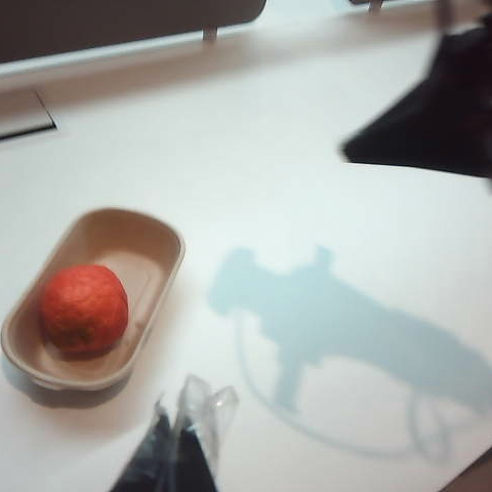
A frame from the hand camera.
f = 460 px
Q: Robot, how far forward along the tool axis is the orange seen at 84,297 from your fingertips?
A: 24.3cm
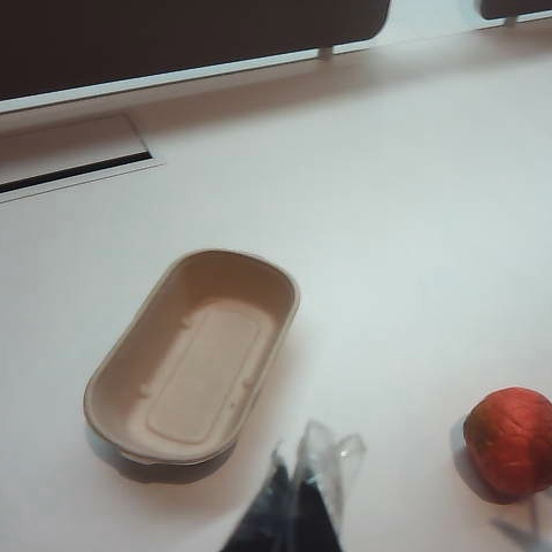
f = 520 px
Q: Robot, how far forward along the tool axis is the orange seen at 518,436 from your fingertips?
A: 19.9cm
